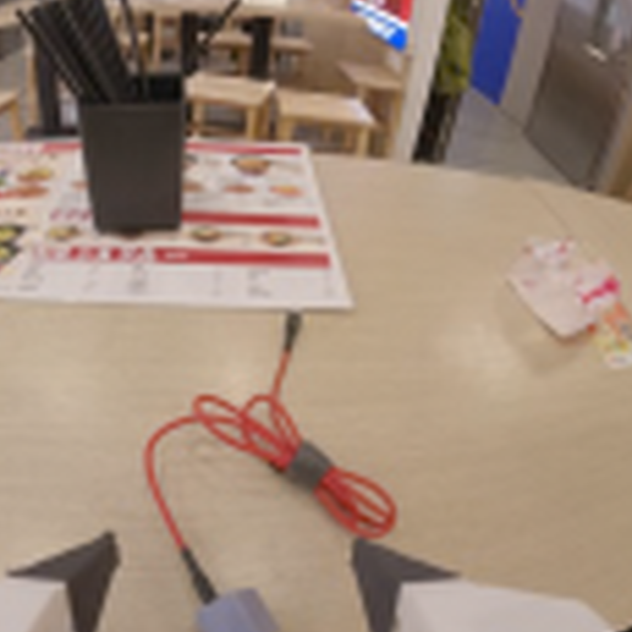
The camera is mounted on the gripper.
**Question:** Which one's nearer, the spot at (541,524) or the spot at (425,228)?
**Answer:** spot at (541,524)

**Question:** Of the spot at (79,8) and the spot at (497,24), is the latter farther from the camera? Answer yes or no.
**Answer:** Yes.

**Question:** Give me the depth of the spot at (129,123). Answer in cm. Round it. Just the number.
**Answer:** 34

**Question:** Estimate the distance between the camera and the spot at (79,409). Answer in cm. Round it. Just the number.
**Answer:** 28

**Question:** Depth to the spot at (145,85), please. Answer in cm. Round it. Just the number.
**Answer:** 39

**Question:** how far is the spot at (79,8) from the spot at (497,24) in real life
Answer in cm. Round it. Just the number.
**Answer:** 421

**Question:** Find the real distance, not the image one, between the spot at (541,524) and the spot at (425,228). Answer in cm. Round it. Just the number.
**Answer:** 33

